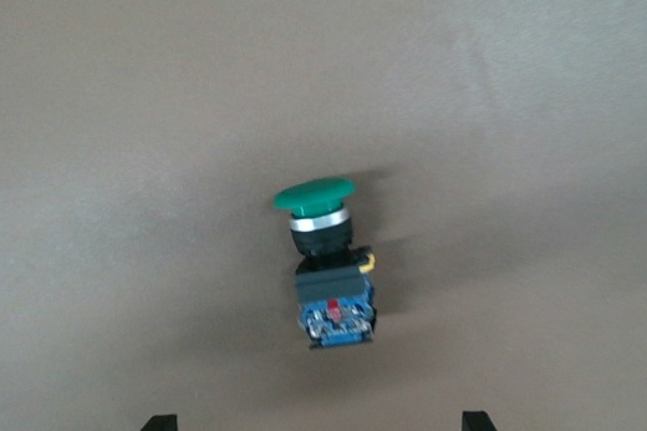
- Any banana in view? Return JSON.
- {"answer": false}
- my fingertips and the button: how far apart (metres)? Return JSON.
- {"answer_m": 0.078}
